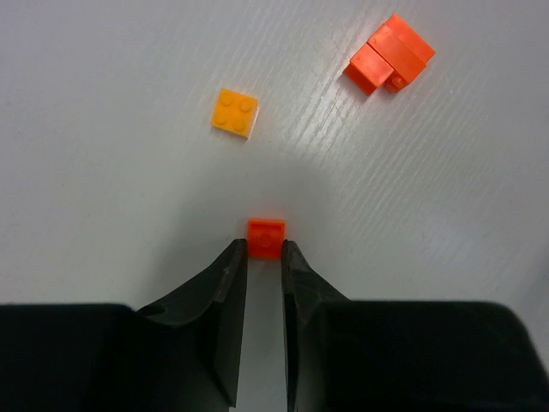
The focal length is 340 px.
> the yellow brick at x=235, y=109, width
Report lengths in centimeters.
about 1.6 cm
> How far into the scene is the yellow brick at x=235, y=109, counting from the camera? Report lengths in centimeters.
about 13.3 cm
